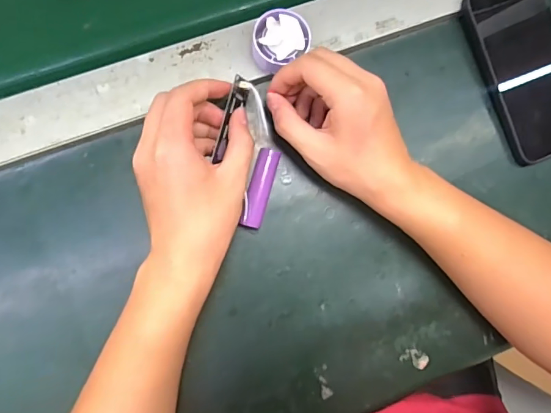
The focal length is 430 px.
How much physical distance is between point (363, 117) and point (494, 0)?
19.1 cm

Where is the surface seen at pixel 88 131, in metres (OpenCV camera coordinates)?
(-0.151, -0.061, 0.356)

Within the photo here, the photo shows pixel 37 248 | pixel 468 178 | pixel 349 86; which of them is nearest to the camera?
pixel 349 86

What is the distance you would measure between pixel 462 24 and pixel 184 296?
1.096 feet

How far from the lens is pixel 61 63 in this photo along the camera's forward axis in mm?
369

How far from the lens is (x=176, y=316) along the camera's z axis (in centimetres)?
30.7

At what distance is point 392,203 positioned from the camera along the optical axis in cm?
32.7

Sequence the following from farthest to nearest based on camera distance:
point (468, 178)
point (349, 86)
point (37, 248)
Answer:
point (468, 178)
point (37, 248)
point (349, 86)

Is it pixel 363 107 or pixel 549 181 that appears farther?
pixel 549 181

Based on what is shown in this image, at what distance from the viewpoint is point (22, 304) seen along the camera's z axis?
355mm

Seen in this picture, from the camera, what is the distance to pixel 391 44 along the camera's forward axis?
37.6 centimetres

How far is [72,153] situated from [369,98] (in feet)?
0.783

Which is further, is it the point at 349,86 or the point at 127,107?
the point at 127,107

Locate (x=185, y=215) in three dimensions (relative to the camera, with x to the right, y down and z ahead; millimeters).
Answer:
(-60, 6, 297)

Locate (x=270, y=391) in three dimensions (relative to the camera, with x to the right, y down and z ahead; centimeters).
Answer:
(-0.4, 15.5, 37.2)

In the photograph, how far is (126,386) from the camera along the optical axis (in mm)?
304

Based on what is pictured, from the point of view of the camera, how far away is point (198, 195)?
295mm

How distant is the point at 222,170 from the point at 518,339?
0.898ft

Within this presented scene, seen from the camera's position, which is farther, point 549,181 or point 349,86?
point 549,181

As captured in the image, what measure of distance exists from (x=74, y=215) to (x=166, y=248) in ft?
0.328

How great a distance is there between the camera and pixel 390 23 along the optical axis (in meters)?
0.371

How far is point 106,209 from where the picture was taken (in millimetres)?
356

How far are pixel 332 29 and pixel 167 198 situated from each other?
8.21 inches
